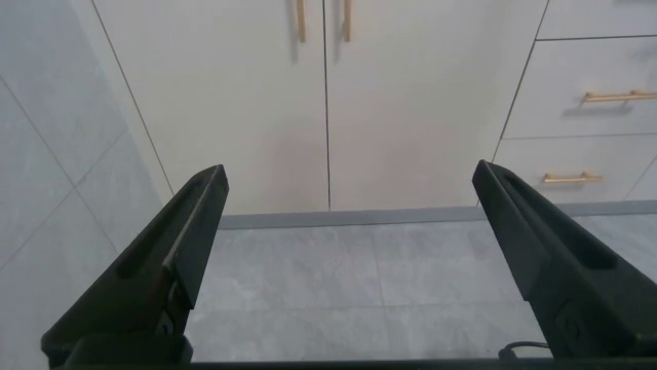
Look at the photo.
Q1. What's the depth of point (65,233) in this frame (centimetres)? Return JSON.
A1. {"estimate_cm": 51.3}

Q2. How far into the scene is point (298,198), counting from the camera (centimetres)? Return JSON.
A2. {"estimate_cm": 83.3}

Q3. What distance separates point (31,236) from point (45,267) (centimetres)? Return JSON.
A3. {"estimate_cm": 5.2}

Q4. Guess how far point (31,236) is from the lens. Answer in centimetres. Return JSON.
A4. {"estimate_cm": 45.4}

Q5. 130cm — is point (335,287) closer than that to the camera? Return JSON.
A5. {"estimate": true}

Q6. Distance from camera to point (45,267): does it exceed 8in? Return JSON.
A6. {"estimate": true}

